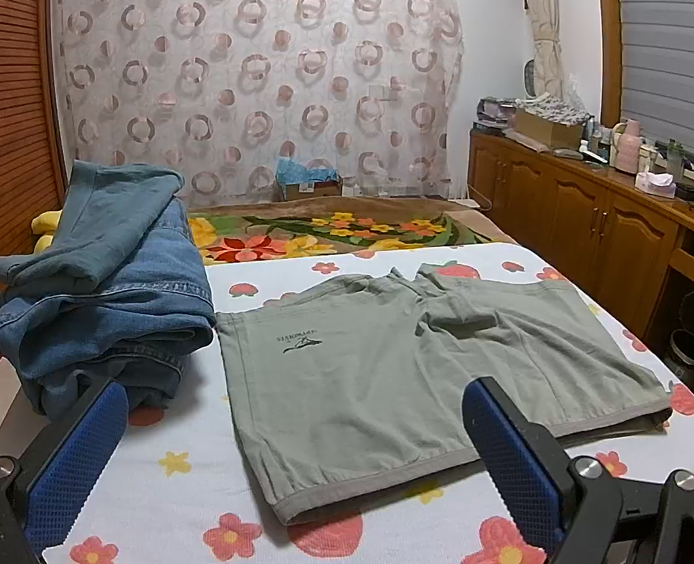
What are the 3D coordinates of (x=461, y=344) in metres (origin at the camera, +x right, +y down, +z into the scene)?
(0.106, 0.057, 0.362)

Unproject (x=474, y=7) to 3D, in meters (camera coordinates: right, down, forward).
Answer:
(0.764, -1.504, 1.816)

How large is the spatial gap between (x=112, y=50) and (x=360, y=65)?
1283 millimetres

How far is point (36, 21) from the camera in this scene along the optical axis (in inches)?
29.01

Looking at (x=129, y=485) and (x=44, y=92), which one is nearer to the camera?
(x=129, y=485)

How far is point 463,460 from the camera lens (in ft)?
0.822

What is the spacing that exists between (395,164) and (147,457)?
2.082m

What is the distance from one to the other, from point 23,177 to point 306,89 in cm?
144.9

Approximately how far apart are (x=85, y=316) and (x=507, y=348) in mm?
356

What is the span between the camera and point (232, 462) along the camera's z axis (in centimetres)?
25.0

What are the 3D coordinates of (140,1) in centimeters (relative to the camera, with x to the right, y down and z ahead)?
(-98.0, -140.9, 147.7)

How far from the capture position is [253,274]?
485 millimetres

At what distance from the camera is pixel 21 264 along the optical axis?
0.773 ft

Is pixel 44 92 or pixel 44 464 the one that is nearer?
pixel 44 464

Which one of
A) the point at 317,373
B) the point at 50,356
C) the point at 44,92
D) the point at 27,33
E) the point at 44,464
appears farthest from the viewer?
the point at 44,92

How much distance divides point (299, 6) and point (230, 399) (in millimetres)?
2010

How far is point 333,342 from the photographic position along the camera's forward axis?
0.367 metres

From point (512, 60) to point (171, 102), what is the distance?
1.918m

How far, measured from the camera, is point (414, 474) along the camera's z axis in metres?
0.237

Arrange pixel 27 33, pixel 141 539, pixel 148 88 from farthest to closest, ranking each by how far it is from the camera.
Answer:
pixel 148 88 > pixel 27 33 > pixel 141 539

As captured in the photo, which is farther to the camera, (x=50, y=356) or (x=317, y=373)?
(x=317, y=373)

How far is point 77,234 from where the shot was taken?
11.54 inches

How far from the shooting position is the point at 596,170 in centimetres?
141.6
